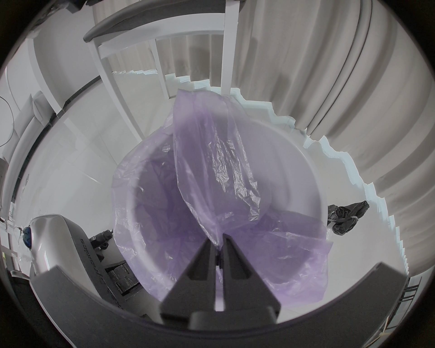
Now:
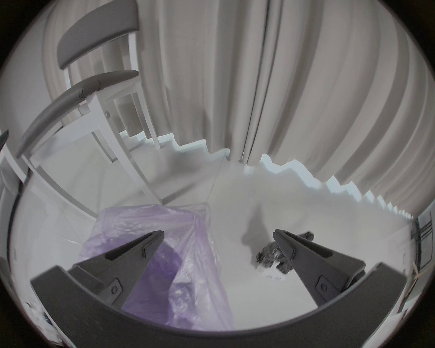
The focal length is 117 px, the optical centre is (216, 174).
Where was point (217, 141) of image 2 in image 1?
[287, 106]
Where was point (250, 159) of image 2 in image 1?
[313, 133]
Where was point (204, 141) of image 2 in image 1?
[270, 103]
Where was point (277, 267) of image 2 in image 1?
[332, 227]
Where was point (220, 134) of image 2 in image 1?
[292, 100]
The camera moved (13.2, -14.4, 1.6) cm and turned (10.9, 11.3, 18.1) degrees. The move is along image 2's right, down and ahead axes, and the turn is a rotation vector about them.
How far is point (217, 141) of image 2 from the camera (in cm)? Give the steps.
In image 1: (287, 106)
Lens distortion: too large to triangulate
Estimated depth ~ 56.4 cm
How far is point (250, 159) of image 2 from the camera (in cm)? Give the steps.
In image 1: (313, 133)
Lens distortion: too large to triangulate
Estimated depth ~ 52.7 cm
